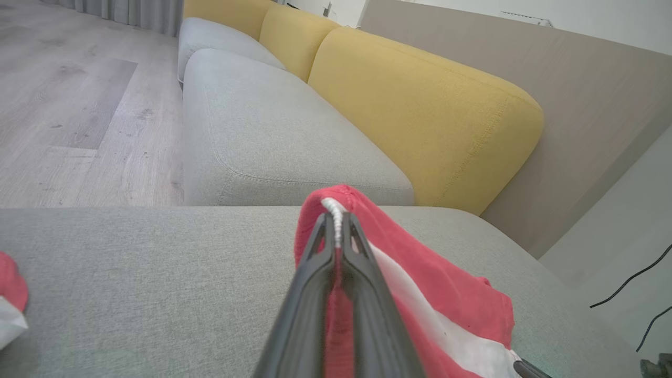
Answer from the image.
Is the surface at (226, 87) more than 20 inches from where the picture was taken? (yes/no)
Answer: yes
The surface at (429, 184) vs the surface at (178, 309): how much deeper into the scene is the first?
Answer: By about 22.6 inches.
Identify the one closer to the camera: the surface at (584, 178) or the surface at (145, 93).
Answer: Going with the surface at (584, 178).
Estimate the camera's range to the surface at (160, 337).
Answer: Estimated at 6.9 inches.
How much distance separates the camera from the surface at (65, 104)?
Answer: Its depth is about 39.1 inches.
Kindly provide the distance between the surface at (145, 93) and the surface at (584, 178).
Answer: Looks like 75.3 inches.
